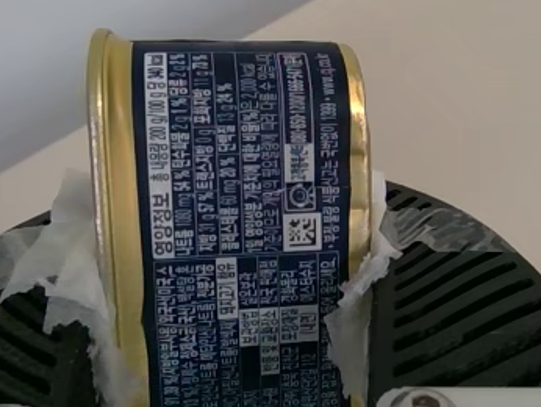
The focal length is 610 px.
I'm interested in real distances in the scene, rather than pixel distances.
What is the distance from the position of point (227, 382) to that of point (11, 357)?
0.037 meters

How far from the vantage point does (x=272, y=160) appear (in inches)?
4.09

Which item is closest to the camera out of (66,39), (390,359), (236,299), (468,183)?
(390,359)

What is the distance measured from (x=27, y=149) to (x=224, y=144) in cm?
43.8

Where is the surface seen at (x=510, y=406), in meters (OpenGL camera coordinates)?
(0.027, -0.023, -0.069)

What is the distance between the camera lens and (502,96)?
415 millimetres

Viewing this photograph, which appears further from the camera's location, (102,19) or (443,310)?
(102,19)

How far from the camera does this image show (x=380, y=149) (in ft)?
1.349

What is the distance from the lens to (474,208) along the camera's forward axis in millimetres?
378

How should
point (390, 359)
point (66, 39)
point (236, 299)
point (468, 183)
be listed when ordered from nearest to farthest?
point (390, 359) → point (236, 299) → point (468, 183) → point (66, 39)

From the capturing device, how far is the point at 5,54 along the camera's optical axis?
43.1cm

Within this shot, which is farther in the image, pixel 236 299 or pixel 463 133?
pixel 463 133

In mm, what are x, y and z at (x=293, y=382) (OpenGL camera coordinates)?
(4, -32, -110)

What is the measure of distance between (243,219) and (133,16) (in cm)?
39.5

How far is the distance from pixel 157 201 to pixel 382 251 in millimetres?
40

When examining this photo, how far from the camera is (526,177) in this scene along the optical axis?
0.382 m

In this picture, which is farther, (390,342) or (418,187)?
(418,187)

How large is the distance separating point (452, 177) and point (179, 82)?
0.319 metres

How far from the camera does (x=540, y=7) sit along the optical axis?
448mm

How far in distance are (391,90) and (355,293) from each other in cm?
35.0

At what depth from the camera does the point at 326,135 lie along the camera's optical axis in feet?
0.344

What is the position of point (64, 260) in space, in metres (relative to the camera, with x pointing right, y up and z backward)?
(-0.035, -0.010, -0.104)

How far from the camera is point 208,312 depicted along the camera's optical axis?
105 millimetres
